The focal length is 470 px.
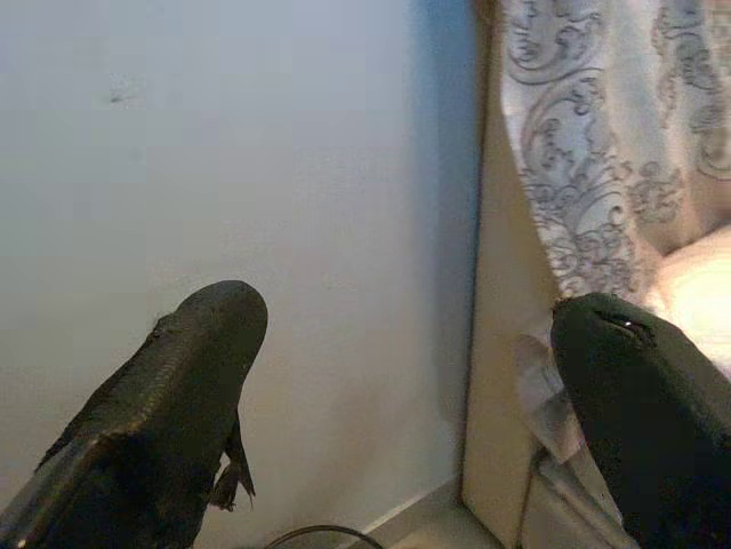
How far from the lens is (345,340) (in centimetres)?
59.5

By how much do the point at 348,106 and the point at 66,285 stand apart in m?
0.31

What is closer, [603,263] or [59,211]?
[59,211]

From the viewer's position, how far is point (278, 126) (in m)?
0.45

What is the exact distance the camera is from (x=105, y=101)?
0.37 metres

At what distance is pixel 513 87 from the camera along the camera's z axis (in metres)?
0.44

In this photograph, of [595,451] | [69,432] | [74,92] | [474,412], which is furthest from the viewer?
[474,412]

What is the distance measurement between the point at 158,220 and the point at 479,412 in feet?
1.95

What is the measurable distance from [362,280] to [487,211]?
0.606ft

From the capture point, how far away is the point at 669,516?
6.6 centimetres

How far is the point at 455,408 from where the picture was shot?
77.9 centimetres

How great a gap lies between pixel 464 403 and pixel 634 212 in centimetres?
40.5

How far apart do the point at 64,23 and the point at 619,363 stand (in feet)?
1.38

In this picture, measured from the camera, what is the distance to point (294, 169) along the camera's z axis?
0.47 m

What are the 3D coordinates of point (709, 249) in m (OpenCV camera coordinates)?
(0.433, -0.033, 0.593)

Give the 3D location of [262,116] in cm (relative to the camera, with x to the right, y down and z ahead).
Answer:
(-9.9, -14.9, 43.7)

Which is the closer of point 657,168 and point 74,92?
point 74,92

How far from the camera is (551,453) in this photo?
0.68 meters

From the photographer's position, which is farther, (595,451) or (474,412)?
(474,412)

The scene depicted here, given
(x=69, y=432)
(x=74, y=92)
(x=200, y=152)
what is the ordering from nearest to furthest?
1. (x=69, y=432)
2. (x=74, y=92)
3. (x=200, y=152)

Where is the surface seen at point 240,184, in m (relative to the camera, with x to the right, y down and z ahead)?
(-0.123, -0.088, 0.452)

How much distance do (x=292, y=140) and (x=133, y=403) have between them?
428mm

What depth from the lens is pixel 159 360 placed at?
0.07 metres
